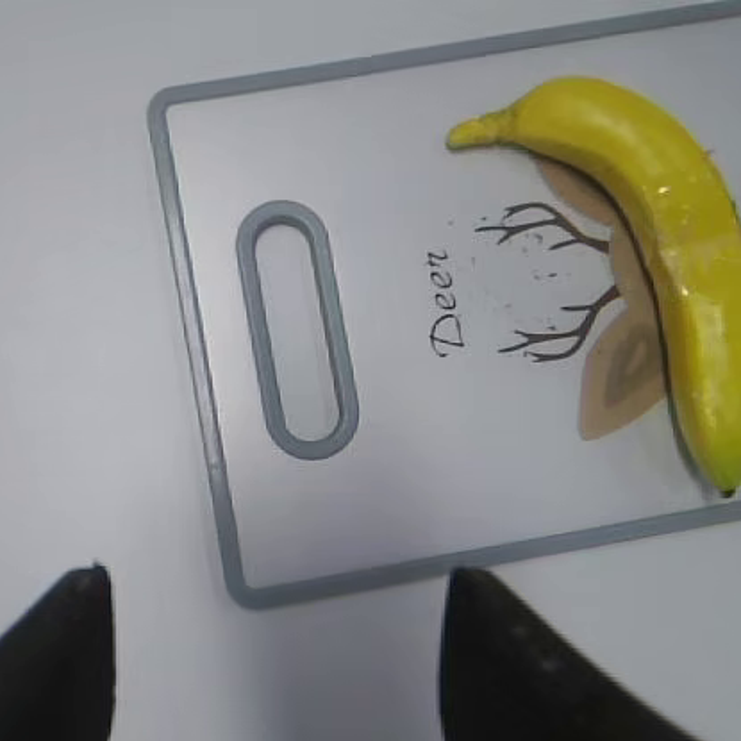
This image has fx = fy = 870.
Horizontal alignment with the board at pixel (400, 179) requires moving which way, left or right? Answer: right
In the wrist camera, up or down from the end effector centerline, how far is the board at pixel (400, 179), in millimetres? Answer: 30 up
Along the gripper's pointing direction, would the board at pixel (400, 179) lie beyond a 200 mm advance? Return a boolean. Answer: true
